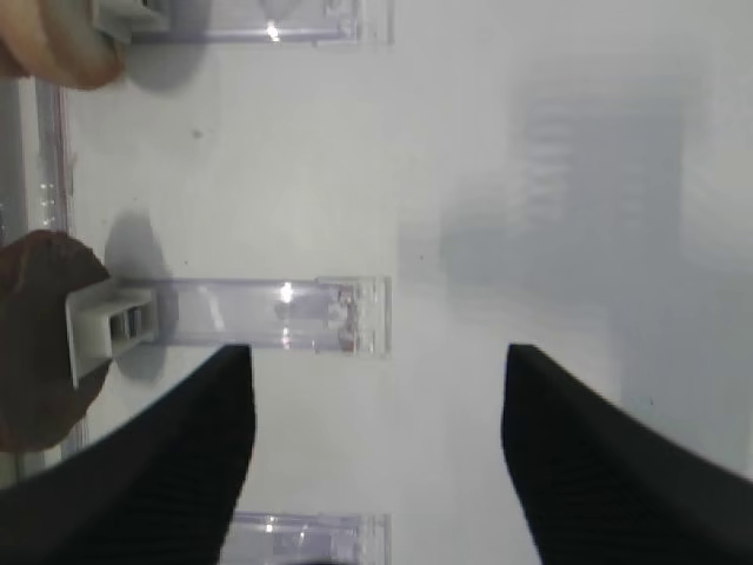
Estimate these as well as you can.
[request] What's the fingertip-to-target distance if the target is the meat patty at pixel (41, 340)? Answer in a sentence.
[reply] The meat patty at pixel (41, 340) sits 18.6cm from the gripper's fingertips.
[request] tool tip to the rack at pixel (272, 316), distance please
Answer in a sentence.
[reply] The gap from the gripper tips to the rack at pixel (272, 316) is around 18.1cm.
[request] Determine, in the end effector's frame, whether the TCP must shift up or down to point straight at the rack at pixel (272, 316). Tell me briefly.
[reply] It's down in the gripper's frame.
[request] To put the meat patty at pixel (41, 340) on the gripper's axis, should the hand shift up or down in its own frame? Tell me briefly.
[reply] The gripper should go down.
